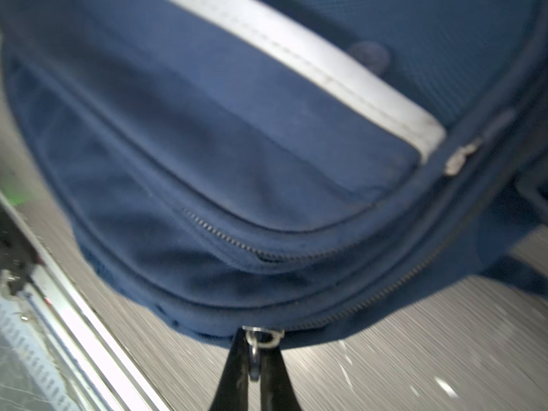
closer to viewer point (131, 330) vs point (250, 160): point (250, 160)
point (288, 88) z distance from camera: 72 millimeters
distance point (250, 160) to point (14, 274): 392 millimeters
real distance point (520, 294) to point (95, 294): 398 millimeters
camera-nearest of point (368, 136) and point (95, 294): point (368, 136)
point (368, 136) ↔ point (288, 88) distance: 27 millimeters
point (520, 294) observed depth: 176 millimeters
